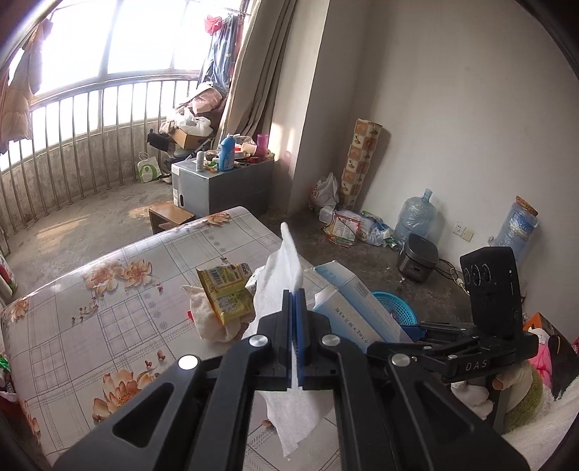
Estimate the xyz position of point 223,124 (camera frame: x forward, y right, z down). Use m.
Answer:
(1.300, -0.448, -0.805)

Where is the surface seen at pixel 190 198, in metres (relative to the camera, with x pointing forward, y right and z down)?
(1.147, -0.556, -0.257)

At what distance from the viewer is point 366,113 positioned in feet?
5.038

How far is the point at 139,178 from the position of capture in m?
1.834

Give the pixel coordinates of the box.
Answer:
(347,307)

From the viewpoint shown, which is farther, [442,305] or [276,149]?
[276,149]

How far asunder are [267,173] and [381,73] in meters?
1.273

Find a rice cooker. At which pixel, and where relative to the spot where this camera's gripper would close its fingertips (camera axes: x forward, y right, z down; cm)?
(415, 259), offset (106.5, 76.4, 5.6)

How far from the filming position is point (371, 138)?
1.435 metres

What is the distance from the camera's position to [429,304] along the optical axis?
1.131m

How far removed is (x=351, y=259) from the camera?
137.0 cm

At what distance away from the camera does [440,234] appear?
5.039 ft

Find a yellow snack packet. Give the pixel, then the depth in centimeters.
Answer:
(226, 290), 33.4 centimeters

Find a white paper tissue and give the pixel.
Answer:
[285,261]

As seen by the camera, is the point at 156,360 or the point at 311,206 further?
the point at 311,206

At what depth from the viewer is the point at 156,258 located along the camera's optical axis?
16.50 inches

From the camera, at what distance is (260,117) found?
142.8 centimetres

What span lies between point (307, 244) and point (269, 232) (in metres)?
0.861

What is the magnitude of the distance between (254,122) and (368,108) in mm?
932

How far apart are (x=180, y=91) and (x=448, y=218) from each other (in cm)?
274.8

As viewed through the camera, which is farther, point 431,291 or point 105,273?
point 431,291

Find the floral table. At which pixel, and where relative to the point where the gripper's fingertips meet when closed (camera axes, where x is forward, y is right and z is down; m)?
(108, 326), offset (0.139, -0.311, 0.106)

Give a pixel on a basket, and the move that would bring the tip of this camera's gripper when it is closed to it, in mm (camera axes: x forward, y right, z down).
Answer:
(395, 307), offset (703, 442, 229)
